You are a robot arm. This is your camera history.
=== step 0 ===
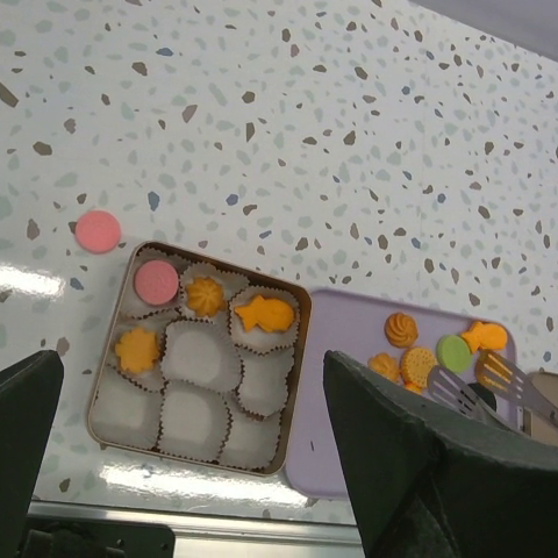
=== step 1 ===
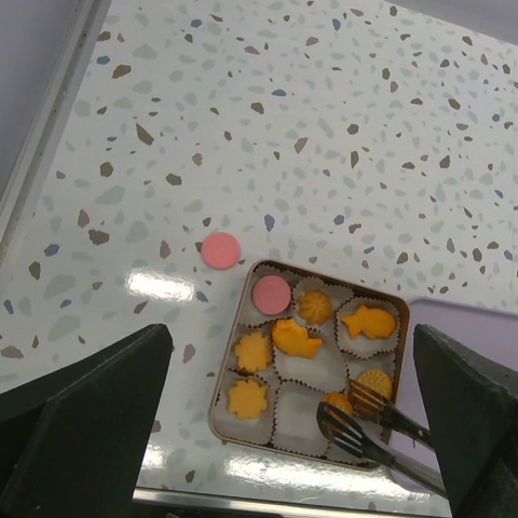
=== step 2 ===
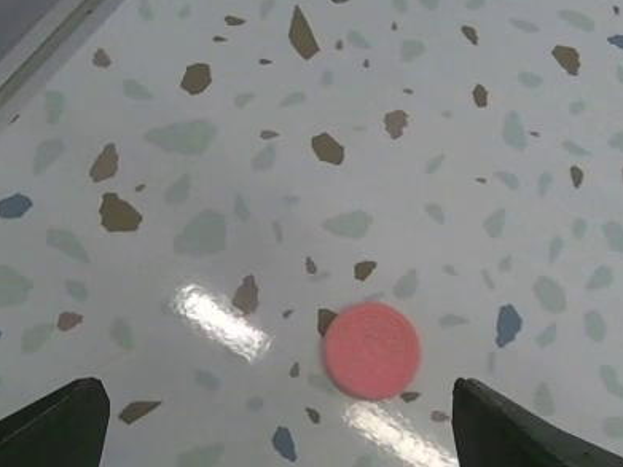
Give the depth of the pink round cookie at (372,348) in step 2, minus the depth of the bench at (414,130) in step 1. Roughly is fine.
-12 in
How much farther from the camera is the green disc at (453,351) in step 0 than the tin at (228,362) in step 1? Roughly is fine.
4 in
